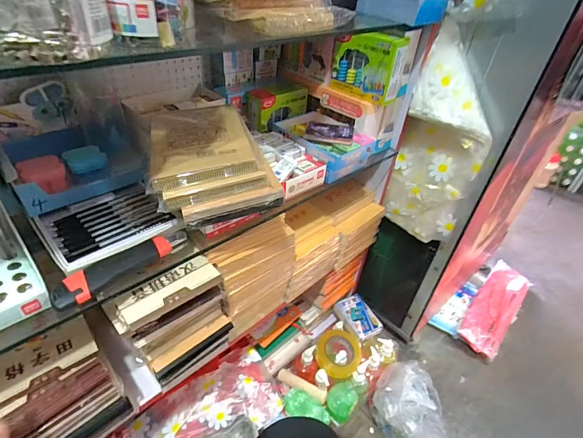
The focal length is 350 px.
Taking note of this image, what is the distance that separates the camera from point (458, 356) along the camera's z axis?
43.60 inches

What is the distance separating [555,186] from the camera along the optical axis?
6.776 feet

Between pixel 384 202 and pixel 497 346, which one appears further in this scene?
pixel 497 346

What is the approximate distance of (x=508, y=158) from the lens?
0.767 meters

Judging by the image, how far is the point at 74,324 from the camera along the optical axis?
51.5 cm

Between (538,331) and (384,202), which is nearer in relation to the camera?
(384,202)

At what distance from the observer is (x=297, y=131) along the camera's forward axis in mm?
678

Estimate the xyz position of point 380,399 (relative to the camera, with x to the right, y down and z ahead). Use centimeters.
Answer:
(21.4, 43.3, 83.4)

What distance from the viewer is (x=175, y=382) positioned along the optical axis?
0.587m

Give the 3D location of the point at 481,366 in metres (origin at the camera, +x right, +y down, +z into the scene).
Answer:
(0.593, 0.462, 1.086)

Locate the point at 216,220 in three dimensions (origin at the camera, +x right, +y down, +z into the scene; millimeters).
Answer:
(-98, 2, 452)

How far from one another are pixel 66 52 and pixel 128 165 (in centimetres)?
30.9

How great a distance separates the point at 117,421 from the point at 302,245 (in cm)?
42.2

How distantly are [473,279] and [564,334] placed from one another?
13.34 inches

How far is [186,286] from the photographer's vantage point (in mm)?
471

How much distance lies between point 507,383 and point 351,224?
2.526 ft

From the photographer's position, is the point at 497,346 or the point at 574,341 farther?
the point at 574,341

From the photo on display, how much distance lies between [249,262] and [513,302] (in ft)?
3.860

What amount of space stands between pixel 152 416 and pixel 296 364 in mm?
366

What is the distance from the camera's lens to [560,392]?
3.539ft

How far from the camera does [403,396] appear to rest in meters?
0.849

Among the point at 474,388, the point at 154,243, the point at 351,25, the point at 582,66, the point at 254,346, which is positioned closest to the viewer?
the point at 154,243

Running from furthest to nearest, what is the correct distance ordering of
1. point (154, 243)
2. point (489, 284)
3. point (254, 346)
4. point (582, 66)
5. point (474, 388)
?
point (489, 284) → point (474, 388) → point (254, 346) → point (582, 66) → point (154, 243)
